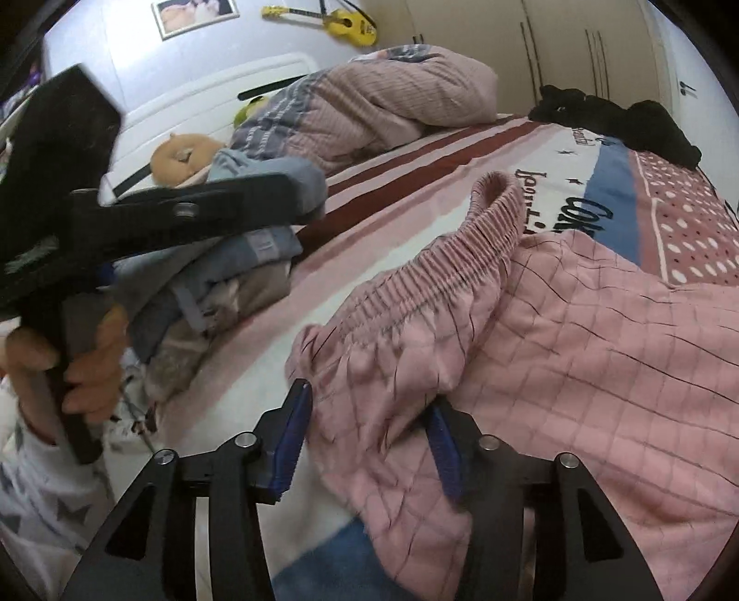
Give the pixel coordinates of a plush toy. column 184, row 153
